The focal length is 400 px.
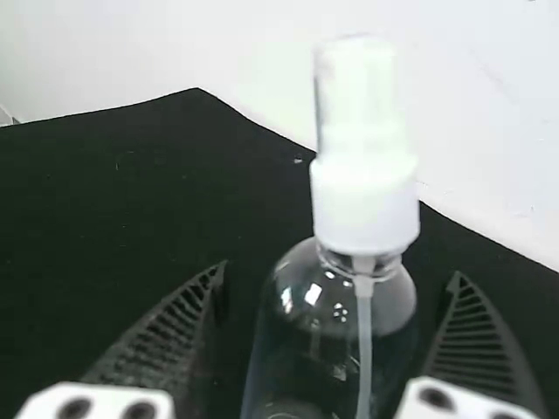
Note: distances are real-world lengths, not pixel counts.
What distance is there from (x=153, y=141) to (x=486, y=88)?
26.2 centimetres

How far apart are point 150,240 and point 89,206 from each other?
55 millimetres

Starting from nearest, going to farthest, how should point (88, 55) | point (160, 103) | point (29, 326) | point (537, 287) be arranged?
point (29, 326) < point (537, 287) < point (160, 103) < point (88, 55)

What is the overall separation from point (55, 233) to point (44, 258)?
0.072 ft

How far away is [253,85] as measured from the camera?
0.42 m

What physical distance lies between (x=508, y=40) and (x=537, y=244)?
0.15m

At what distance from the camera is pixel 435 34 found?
11.66 inches

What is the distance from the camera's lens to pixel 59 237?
0.773 ft

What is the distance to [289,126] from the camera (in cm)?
41.0

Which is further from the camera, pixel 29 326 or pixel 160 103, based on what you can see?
pixel 160 103

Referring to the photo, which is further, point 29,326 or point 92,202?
point 92,202

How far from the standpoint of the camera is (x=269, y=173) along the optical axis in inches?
12.51

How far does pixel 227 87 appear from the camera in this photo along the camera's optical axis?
448 mm

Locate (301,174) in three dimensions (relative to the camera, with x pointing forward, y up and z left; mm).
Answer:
(323, 25, -23)

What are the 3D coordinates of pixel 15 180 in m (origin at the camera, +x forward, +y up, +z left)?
(0.279, 0.017, 0.181)

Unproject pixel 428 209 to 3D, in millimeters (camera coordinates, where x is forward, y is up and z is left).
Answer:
(313, -4, -122)

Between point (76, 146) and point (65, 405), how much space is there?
0.29 metres

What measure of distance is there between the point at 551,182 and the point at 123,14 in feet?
1.68

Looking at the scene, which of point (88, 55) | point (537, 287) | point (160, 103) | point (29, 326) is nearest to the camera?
point (29, 326)

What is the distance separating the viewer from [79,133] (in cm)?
33.9

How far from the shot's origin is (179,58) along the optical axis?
48.1cm

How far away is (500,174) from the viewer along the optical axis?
0.994 feet

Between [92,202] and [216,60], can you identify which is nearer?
[92,202]
